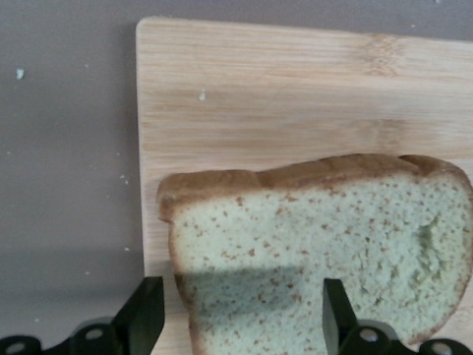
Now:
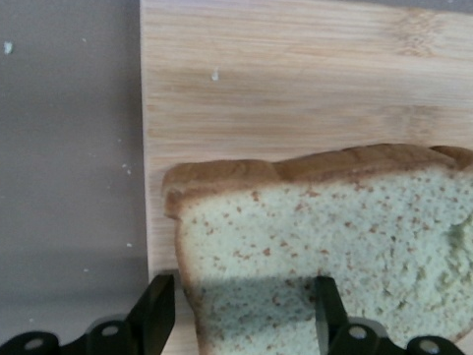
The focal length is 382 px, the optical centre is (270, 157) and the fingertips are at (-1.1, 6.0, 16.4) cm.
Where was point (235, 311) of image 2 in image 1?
[224, 308]
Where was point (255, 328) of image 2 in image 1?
[243, 324]
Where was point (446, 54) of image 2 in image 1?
[409, 73]
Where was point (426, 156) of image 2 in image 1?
[393, 164]
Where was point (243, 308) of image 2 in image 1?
[231, 305]
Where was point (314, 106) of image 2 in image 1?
[291, 121]
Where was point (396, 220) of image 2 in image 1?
[369, 222]
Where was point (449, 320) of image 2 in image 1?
[423, 315]
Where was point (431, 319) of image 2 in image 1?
[406, 314]
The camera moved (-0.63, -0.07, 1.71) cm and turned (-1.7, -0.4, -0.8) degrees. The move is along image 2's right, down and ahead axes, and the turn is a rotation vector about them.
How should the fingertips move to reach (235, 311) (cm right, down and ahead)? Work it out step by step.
Match in image 1: (224, 308)
Lens distortion: small
Corrected for the turn = (224, 308) rotated by (1.7, 0.4, 0.8) degrees = (225, 294)
Shift in y = 294 - 311 = -17 px
Pixels from centre = 294 - 157 = 137 px
Depth = (focal length * move down - pixels from centre * move ahead) / shift = (382 * (-0.07) - 137 * 1.71) / (-17) = (-26.74 - 234.27) / (-17) = -261.01 / (-17) = 15.4 cm
Right of the camera = (x - centre x) * depth / focal length = (235 - 270) * 15.4 / 382 = -1.4 cm
Down from the camera = (y - centre y) * depth / focal length = (311 - 157) * 15.4 / 382 = 6.2 cm
Offset = (right, down, depth) - fingertips = (-1.4, 6.2, 15.4) - (-1.1, 6.0, 16.4) = (-0.3, 0.2, -1.0) cm
If I closed now, would that point be between the fingertips? yes
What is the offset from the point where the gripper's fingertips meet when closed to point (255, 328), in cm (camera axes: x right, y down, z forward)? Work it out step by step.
Match in image 1: (243, 324)
Lens distortion: small
Corrected for the turn = (243, 324) rotated by (1.7, 0.4, 0.8) degrees = (244, 310)
Shift in y = 310 - 328 = -18 px
Pixels from centre = 310 - 157 = 153 px
Depth = (focal length * move down - pixels from centre * move ahead) / shift = (382 * (-0.07) - 153 * 1.71) / (-18) = (-26.74 - 261.63) / (-18) = -288.37 / (-18) = 16.0 cm
Right of the camera = (x - centre x) * depth / focal length = (255 - 270) * 16.0 / 382 = -0.6 cm
Down from the camera = (y - centre y) * depth / focal length = (328 - 157) * 16.0 / 382 = 7.2 cm
Offset = (right, down, depth) - fingertips = (-0.6, 7.2, 16.0) - (-1.1, 6.0, 16.4) = (0.5, 1.2, -0.4) cm
If I closed now, would that point be between the fingertips? maybe
